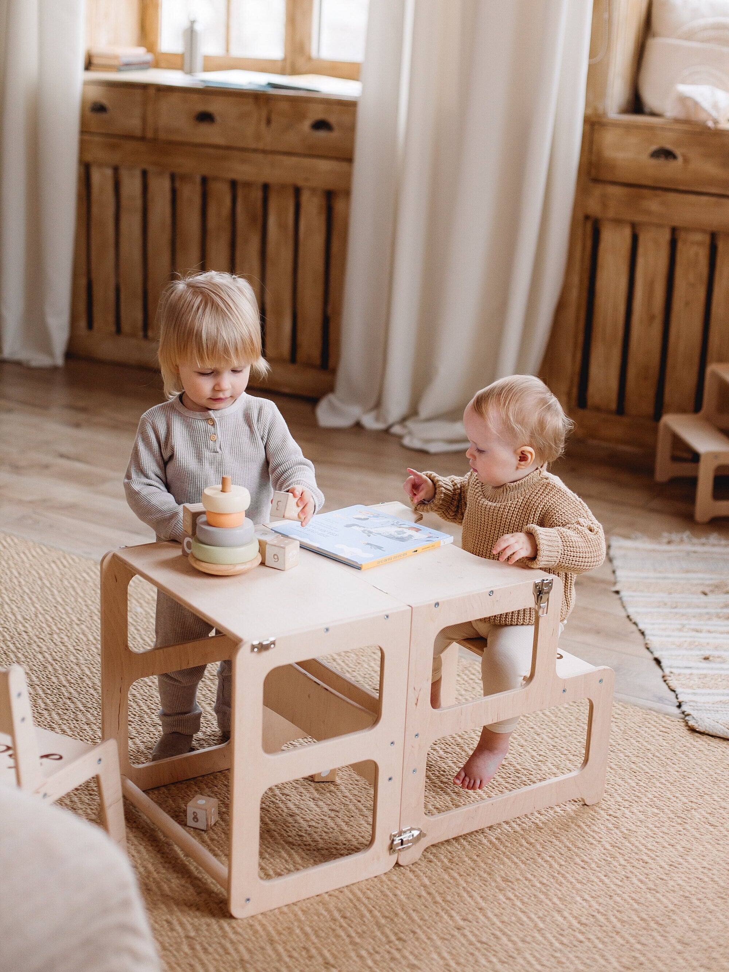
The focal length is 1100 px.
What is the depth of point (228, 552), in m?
1.314
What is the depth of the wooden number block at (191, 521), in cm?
136.2
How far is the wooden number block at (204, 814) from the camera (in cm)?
145.8
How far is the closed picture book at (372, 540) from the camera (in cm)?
147.0
